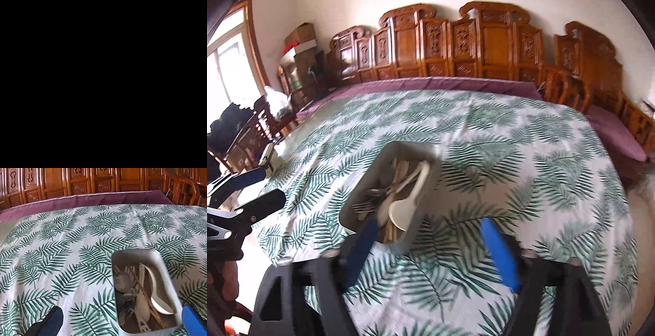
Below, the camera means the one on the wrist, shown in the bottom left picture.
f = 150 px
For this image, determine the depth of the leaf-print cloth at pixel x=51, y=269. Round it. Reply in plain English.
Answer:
Seen from the camera, the leaf-print cloth at pixel x=51, y=269 lies at a depth of 40cm.
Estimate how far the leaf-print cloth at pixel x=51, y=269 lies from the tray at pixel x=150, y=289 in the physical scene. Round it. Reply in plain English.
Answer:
The distance from the tray at pixel x=150, y=289 to the leaf-print cloth at pixel x=51, y=269 is 27cm.
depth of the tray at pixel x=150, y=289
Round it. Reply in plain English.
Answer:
The range from the camera to the tray at pixel x=150, y=289 is 30cm.
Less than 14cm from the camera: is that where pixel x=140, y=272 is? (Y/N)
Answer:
N
